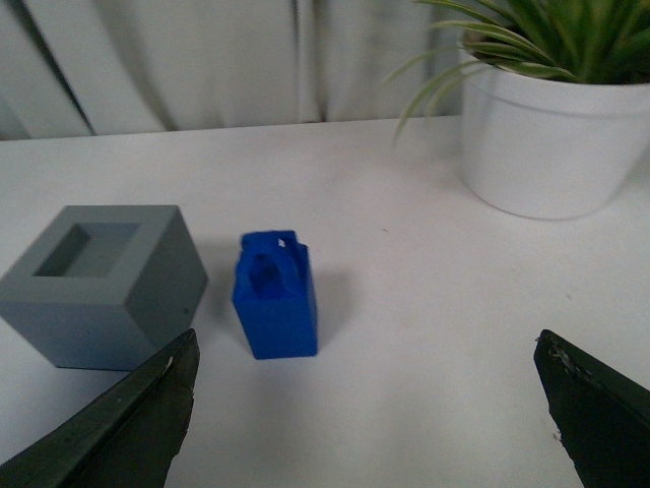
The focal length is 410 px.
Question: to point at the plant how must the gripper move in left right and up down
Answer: right by 18.4 cm / up by 5.4 cm

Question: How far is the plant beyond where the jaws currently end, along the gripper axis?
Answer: 27.5 cm

